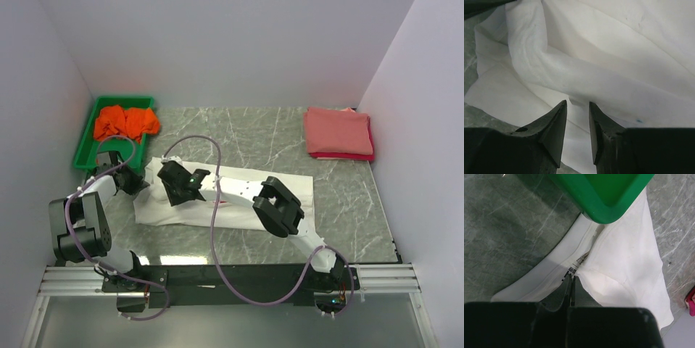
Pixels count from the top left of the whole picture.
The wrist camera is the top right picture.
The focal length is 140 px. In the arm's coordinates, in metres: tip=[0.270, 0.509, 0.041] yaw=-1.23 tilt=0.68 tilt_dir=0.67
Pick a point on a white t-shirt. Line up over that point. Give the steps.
White t-shirt: at (583, 72)
Going straight down, the gripper lands at: (580, 100)
Gap right in the image ≈ 0.008 m
Gap up in the image ≈ 0.033 m
Image right, in the arm's axes = (cos(yaw), sin(yaw)) = (cos(-1.23), sin(-1.23)) = (0.334, -0.942)
Image up, in the arm's axes = (-sin(yaw), cos(yaw)) = (0.942, 0.334)
Move = gap right · image right + gap up · image up = 0.008 · (0.334, -0.942) + 0.033 · (0.942, 0.334) = (0.034, 0.003) m
Target = tip + move = (0.270, 0.509) + (0.034, 0.003) = (0.304, 0.512) m
Distance to move = √(0.034² + 0.003²) = 0.034 m
Already lined up (within 0.02 m)? 0.034 ≥ 0.02, so no
